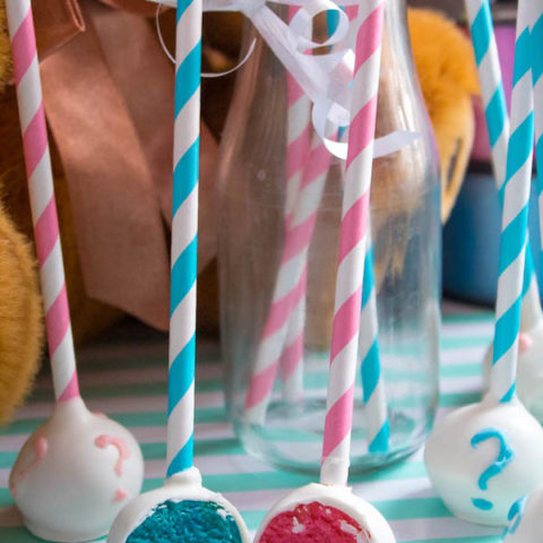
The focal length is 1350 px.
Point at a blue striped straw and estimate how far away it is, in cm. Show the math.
Location: (372, 365)
Opposite edges: (368, 243), (377, 451)
Size in pixels = sqrt((377 - 368)^2 + (451 - 243)^2) = 208 px
Actual size: about 6.5 cm
Depth = focal length * actual size / size in pixels = 1350 * 6.5 / 208 = 42.2 cm
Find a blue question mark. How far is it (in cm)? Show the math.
Location: (493, 466)
Opposite edges: (483, 510), (496, 429)
Size in pixels = sqrt((496 - 483)^2 + (510 - 429)^2) = 82 px
Actual size: about 2.3 cm
Depth = focal length * actual size / size in pixels = 1350 * 2.3 / 82 = 37.9 cm
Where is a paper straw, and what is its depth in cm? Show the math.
Location: (290, 203)
Opposite edges: (293, 399), (296, 9)
Size in pixels = sqrt((296 - 293)^2 + (399 - 9)^2) = 390 px
Actual size: about 12.2 cm
Depth = focal length * actual size / size in pixels = 1350 * 12.2 / 390 = 42.2 cm
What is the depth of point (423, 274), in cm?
44.2
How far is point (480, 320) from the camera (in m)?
0.545
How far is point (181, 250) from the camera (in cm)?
35.4
